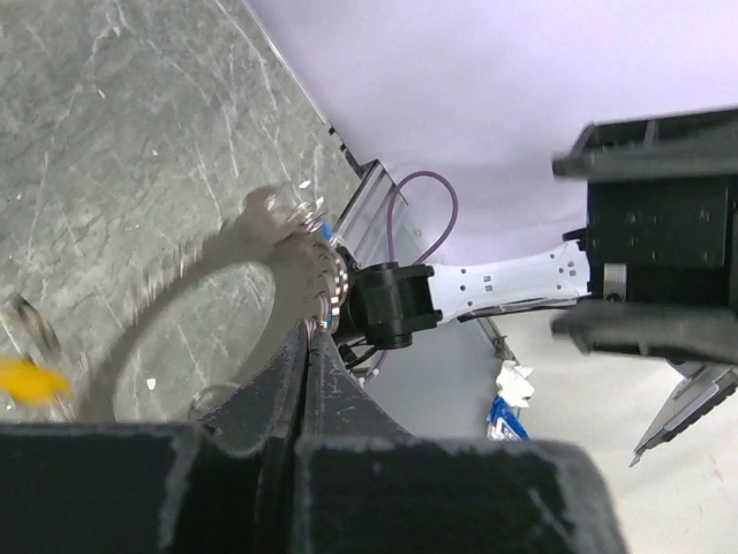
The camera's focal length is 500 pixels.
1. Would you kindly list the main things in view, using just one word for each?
Gripper, arm, surface, wall
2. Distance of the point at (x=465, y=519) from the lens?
around 1.2 inches
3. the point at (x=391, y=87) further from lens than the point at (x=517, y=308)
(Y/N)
Y
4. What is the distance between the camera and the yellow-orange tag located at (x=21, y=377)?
around 13.4 inches
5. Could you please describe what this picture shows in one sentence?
A dark gripper in the foreground is over a grey marbled surface with a blurred grey object with shiny metal parts, while a black and white robot arm is visible on the right.
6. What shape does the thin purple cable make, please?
It bends into a curved loop.
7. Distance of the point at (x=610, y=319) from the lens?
around 6.4 inches
